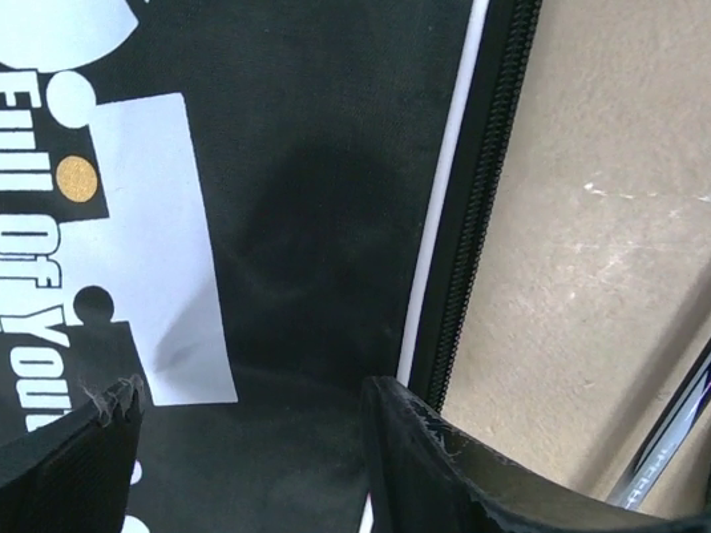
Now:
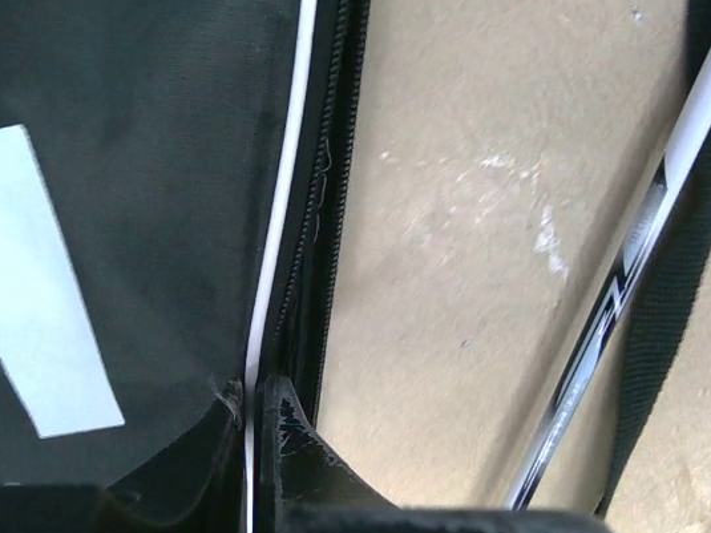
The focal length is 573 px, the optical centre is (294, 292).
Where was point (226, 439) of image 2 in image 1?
on the gripper
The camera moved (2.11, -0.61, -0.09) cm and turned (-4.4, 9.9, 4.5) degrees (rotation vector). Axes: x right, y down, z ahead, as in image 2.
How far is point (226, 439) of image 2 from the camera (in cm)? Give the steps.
In image 1: it moves with the camera, so can't triangulate
Depth ≈ 9.8 cm
